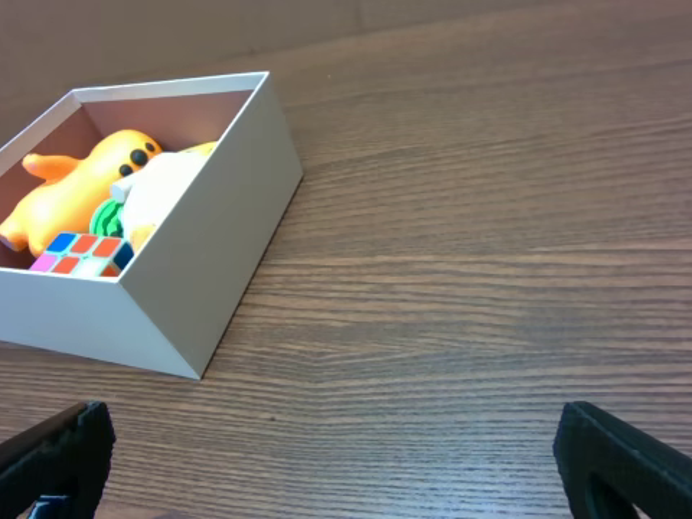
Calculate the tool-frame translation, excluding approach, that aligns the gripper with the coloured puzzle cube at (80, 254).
0.154 m left, then 0.046 m down
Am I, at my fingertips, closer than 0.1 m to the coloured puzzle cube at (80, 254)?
no
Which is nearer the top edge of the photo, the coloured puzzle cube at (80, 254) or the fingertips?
the coloured puzzle cube at (80, 254)
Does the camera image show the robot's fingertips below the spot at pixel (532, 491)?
no
